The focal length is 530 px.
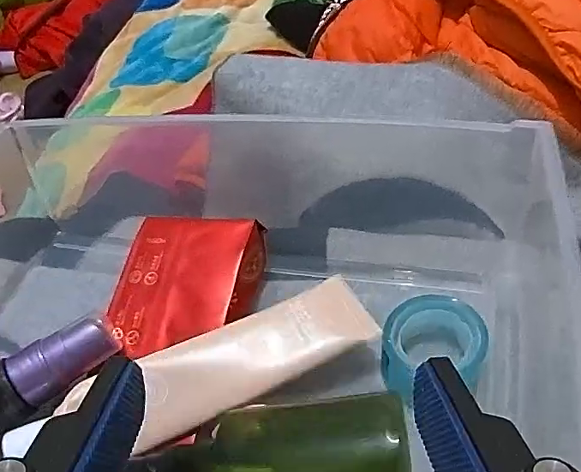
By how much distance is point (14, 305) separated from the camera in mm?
250

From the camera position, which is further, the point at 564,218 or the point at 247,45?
the point at 247,45

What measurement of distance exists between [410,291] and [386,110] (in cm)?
14.5

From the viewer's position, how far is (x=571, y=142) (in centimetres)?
32.5

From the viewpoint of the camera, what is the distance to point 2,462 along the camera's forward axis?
7.3 centimetres

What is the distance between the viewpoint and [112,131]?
0.227 meters

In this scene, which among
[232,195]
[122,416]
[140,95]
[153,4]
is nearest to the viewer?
[122,416]

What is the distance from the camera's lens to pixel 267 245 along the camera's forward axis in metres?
0.243

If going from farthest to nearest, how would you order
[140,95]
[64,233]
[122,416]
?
1. [140,95]
2. [64,233]
3. [122,416]

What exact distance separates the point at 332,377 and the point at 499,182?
0.323 ft

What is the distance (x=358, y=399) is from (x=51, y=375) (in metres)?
0.117

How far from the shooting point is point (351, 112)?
32.0cm

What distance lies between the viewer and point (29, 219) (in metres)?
0.266

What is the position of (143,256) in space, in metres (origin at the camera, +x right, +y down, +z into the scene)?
(-0.063, 0.009, 0.224)

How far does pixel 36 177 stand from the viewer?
0.864 ft

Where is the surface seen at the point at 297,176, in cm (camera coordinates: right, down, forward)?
(0.3, -2.5, 21.7)

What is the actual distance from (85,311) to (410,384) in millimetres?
155

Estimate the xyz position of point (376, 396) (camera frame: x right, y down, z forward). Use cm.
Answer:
(2.4, 4.5, 14.4)

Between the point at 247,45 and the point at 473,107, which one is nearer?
the point at 473,107

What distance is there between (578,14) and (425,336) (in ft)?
0.945

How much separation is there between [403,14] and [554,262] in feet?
1.071

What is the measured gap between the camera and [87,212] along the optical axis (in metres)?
0.269

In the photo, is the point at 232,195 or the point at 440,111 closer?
the point at 232,195
